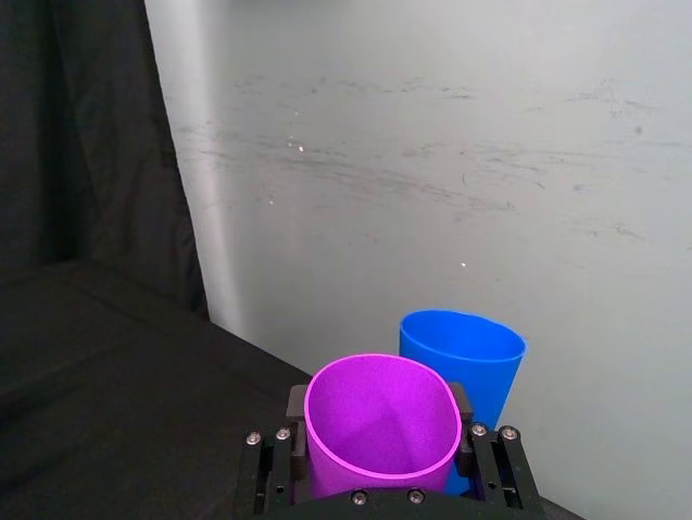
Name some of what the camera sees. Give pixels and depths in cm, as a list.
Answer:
- purple cup (380, 429): 17.1 cm

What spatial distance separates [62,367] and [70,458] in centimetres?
15.1

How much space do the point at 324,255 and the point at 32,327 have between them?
0.465 metres

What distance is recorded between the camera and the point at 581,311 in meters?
0.564

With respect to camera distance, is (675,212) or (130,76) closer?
(675,212)

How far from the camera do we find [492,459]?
0.437ft

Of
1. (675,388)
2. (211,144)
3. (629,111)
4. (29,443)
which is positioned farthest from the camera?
(211,144)

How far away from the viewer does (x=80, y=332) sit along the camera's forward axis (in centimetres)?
54.3

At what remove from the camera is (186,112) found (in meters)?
0.920

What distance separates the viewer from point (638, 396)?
0.556 m

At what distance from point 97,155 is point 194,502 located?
0.679 m

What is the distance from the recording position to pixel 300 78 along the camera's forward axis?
28.22 inches

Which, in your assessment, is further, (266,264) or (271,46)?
(266,264)

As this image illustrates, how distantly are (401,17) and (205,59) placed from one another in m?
0.441

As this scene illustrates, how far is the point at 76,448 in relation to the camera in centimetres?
37.1

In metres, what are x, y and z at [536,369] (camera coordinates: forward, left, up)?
(0.632, -0.282, -0.162)

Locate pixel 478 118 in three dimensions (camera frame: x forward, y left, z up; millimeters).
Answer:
(563, -175, 187)

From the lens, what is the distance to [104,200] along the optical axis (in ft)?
2.660
